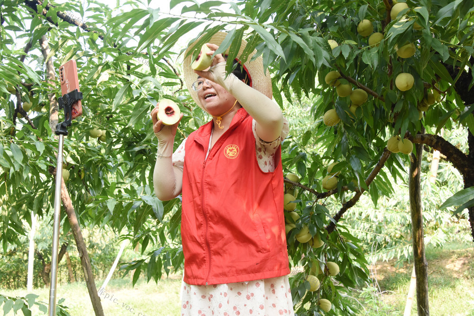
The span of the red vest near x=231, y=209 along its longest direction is 0.60 m.
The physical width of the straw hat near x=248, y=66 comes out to 0.34 m.
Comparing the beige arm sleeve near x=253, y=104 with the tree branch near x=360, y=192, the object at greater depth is the tree branch.
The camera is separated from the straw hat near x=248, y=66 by 2.52 m.
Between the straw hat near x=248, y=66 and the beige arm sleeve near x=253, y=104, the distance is 0.44 m.
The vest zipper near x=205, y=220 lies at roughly 2.30 m from the camera.
